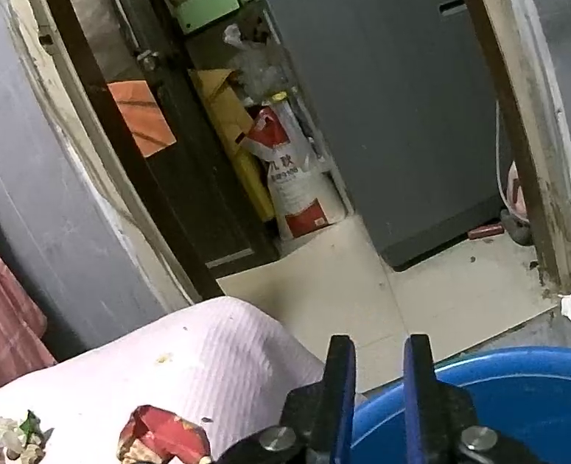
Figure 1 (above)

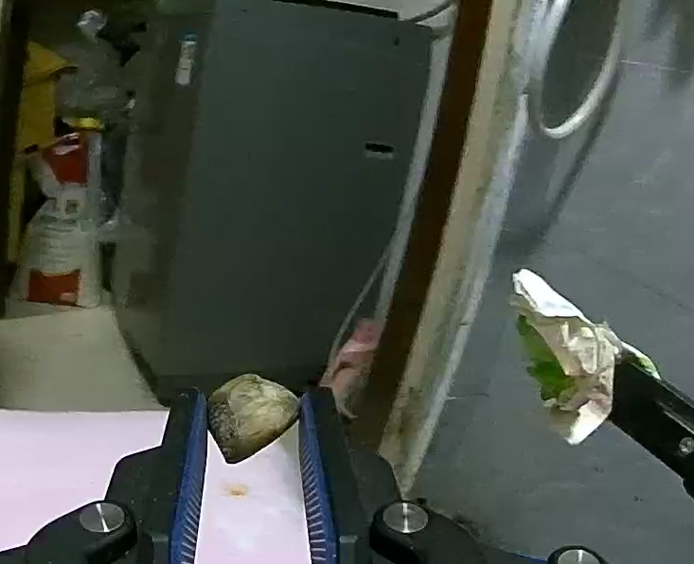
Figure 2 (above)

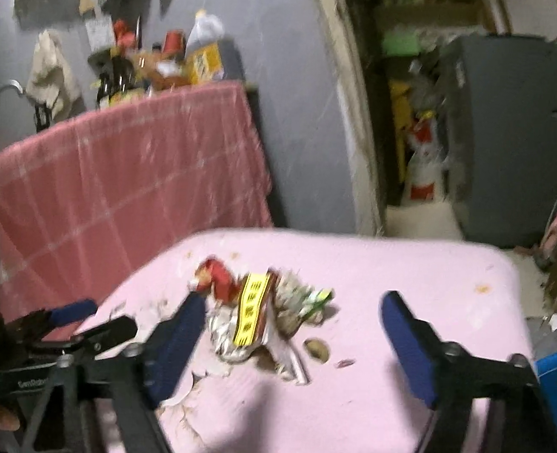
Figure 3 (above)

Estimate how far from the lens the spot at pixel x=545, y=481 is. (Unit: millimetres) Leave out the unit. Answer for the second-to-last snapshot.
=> 864
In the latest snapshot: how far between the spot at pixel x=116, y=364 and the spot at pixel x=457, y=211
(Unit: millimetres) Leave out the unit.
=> 1353
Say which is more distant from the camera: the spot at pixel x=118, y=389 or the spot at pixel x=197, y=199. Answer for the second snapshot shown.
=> spot at pixel x=118, y=389
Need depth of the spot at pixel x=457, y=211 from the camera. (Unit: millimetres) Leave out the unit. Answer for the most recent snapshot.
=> 1051
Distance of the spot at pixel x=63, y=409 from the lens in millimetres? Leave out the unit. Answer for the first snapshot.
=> 334
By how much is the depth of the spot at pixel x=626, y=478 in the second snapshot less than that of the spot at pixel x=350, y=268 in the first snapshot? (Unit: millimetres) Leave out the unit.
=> 624
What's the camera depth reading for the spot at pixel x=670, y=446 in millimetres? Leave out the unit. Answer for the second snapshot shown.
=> 145
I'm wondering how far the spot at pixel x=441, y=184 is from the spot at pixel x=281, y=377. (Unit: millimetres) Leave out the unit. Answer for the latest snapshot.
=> 1509
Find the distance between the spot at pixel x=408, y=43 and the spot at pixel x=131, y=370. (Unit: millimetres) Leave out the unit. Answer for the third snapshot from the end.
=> 917
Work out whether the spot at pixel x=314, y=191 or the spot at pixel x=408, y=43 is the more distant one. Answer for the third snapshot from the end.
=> spot at pixel x=314, y=191
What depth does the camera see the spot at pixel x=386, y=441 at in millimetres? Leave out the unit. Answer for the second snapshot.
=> 1021
